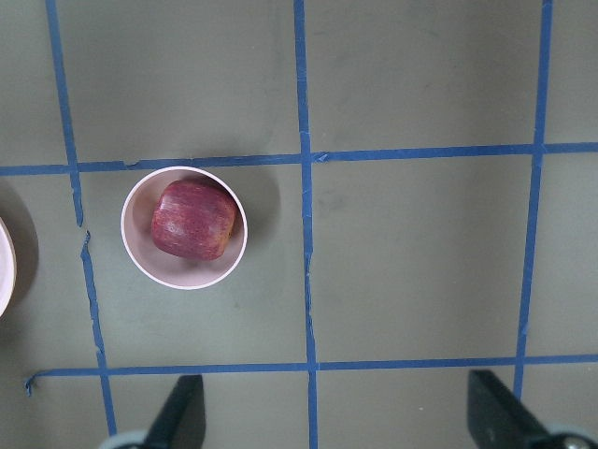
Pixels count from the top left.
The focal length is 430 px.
[INFO] the bowl at (175, 271) left or right of hand: left
[INFO] TCP lateral offset to the apple: left: 110 mm
[INFO] gripper centering move for the plate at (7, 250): left: 318 mm, up: 3 mm
